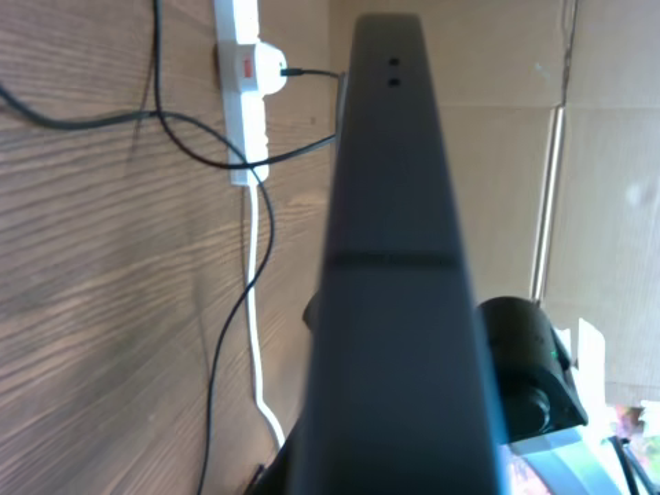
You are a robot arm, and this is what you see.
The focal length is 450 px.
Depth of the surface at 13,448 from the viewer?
27.1cm.
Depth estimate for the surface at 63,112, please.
29.1cm.
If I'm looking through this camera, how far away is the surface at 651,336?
86.0cm.
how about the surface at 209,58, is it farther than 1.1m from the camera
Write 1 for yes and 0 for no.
0
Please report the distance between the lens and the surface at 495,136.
84.0cm.
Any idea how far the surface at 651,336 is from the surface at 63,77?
103.6cm.
